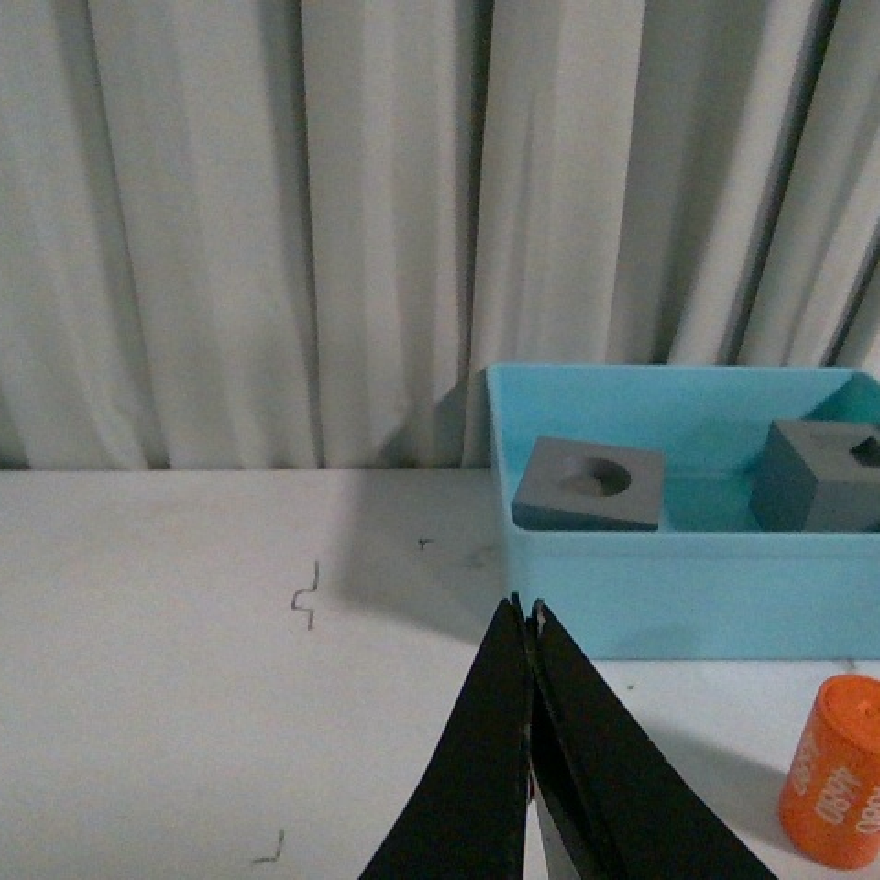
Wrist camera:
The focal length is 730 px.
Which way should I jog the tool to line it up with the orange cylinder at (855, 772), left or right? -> right
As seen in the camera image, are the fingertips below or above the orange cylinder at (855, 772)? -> The fingertips appear above the orange cylinder at (855, 772) in the camera image.
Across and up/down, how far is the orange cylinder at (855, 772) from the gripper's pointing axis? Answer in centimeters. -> Shift 16.9 cm right and 20.6 cm down.
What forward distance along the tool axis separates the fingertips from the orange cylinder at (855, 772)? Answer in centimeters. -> Still 12.2 cm.
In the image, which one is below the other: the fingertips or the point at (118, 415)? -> The fingertips appear below the point at (118, 415) in the image.
